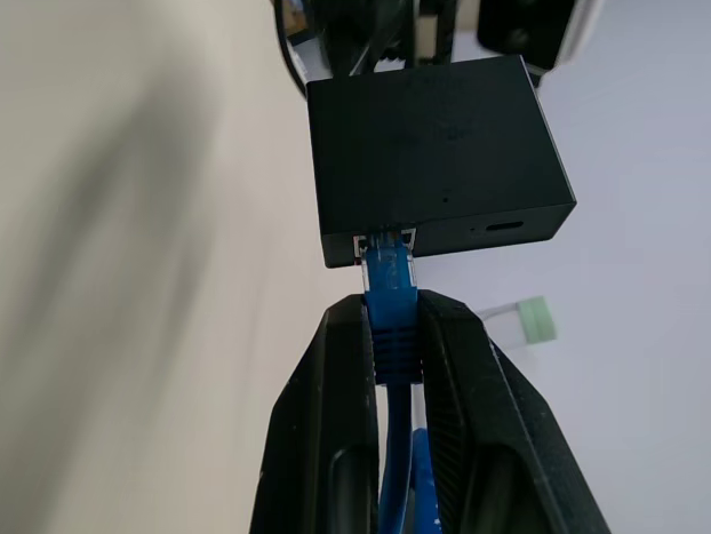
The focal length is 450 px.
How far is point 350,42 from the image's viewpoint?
14.2cm

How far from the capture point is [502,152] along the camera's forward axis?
106mm

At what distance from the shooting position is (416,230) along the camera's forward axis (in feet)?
0.331

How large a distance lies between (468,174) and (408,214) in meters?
0.018

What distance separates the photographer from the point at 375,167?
4.14 inches

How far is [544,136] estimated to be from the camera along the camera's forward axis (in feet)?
0.358

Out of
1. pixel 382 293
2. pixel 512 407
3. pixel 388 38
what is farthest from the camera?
pixel 388 38

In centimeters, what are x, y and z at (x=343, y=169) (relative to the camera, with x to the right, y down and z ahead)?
(-0.3, -2.3, 10.6)

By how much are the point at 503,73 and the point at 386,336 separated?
0.078 metres

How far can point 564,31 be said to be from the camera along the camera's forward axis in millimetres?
163

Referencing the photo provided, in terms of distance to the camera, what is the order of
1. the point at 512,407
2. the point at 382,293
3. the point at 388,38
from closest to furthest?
the point at 512,407, the point at 382,293, the point at 388,38

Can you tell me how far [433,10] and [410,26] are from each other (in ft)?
0.038

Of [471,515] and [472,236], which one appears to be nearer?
[471,515]

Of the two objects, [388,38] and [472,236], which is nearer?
[472,236]

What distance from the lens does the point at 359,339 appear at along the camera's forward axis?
2.88 inches

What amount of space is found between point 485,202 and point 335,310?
41 millimetres

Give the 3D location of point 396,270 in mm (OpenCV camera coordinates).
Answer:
(9, 1, 96)

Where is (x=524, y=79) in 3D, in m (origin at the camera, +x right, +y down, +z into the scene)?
(0.044, -0.049, 0.118)

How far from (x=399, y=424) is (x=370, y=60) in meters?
0.114

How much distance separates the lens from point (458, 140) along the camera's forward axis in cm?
10.8

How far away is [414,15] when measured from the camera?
0.154 meters
